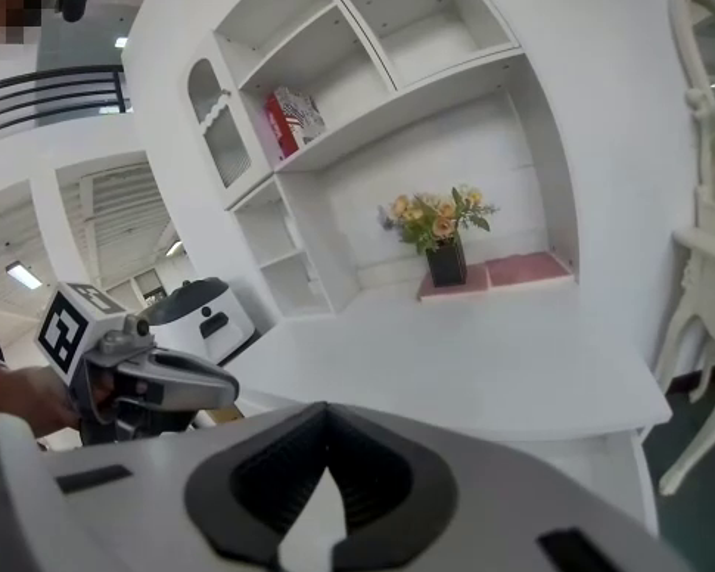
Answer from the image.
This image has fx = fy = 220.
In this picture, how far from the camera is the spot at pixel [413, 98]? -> About 42.9 centimetres.
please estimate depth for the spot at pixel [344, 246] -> About 85.0 centimetres.
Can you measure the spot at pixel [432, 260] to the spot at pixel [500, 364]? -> About 34.0 centimetres.
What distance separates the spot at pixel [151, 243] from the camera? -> About 367.7 centimetres.
